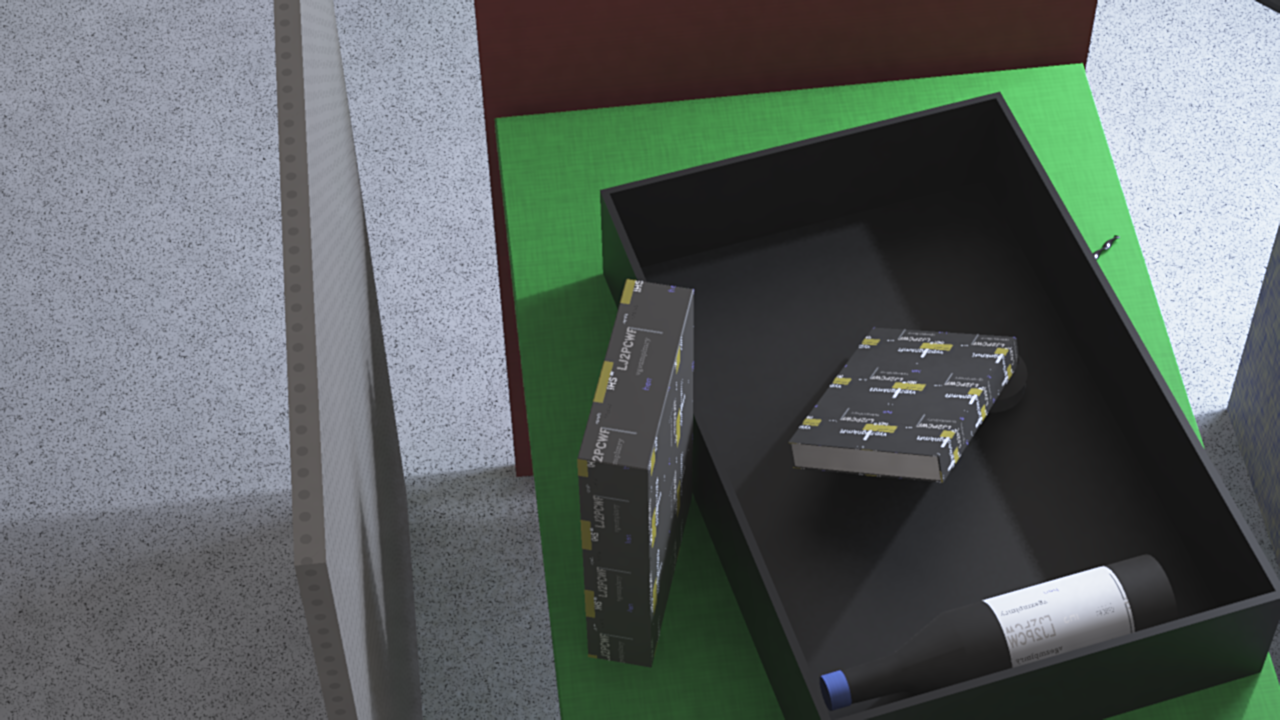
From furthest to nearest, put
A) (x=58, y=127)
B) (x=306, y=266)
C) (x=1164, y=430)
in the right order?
(x=58, y=127)
(x=1164, y=430)
(x=306, y=266)

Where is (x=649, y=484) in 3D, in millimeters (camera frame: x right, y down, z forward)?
(7, 96, 1933)

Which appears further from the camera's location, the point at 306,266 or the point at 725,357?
the point at 725,357

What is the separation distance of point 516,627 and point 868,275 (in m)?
0.75

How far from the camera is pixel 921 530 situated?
2.22 m

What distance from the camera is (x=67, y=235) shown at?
3.31 m

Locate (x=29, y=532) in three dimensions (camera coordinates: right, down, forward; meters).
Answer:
(-0.736, 0.208, 3.021)

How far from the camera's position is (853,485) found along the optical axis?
2.25 meters

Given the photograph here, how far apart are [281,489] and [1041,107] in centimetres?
107.2

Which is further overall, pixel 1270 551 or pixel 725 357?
pixel 1270 551

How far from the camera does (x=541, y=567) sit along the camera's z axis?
2.98m

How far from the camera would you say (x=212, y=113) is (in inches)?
135.75

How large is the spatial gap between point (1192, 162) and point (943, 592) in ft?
4.47

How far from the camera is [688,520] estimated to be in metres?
2.23

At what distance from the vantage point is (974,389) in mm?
2201

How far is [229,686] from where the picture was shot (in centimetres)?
288.5

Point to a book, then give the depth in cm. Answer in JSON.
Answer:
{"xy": [905, 404], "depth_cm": 220.0}

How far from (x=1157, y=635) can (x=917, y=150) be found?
595 millimetres
